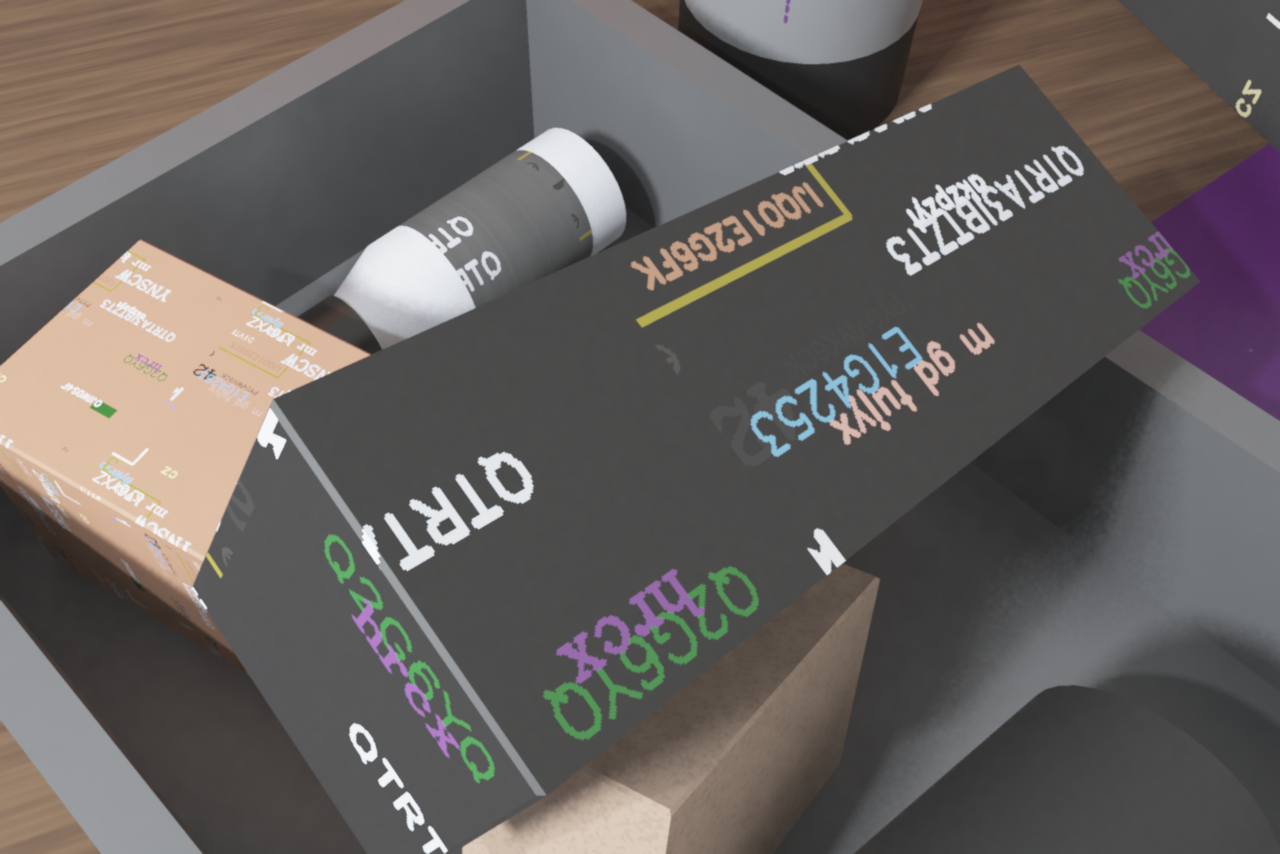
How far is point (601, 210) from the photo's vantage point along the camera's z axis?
40.6 centimetres

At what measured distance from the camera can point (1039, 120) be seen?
290 millimetres

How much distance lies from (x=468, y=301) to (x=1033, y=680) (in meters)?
0.195

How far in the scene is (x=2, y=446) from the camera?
0.992ft

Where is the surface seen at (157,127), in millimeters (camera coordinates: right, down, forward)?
(-179, -111, 472)

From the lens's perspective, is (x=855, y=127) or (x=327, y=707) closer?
(x=327, y=707)

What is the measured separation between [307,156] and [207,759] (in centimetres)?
17.9

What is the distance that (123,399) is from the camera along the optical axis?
1.013 ft

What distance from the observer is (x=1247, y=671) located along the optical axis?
1.156 feet

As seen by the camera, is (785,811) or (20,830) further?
(20,830)

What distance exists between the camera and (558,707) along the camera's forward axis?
172mm

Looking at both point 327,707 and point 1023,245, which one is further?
point 1023,245

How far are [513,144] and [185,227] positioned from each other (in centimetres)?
13.2

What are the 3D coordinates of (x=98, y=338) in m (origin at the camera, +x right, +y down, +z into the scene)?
(-0.136, -0.022, 0.319)

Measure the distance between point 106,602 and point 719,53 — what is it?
27.1 centimetres

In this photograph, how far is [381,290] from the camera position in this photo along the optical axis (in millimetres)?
375

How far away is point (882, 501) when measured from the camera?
0.706 ft
